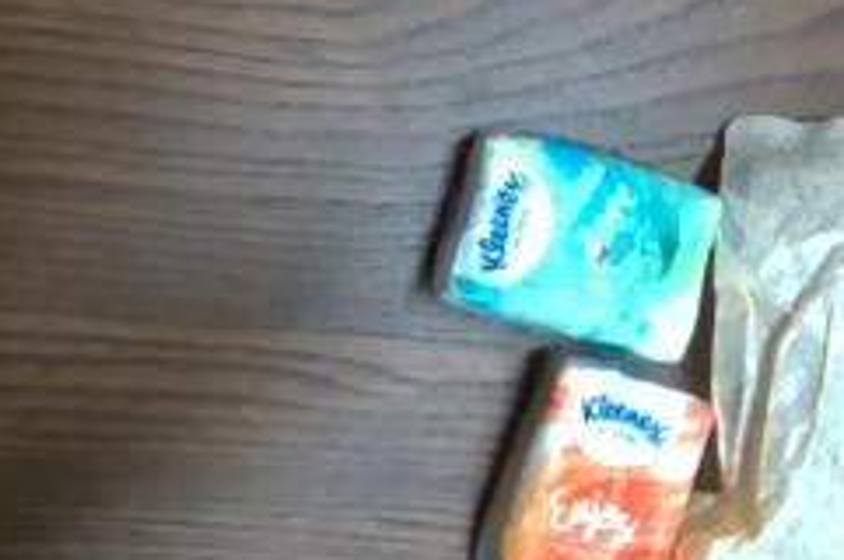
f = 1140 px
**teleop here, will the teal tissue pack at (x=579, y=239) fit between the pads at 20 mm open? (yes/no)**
No

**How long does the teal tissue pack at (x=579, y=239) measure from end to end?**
~76 mm

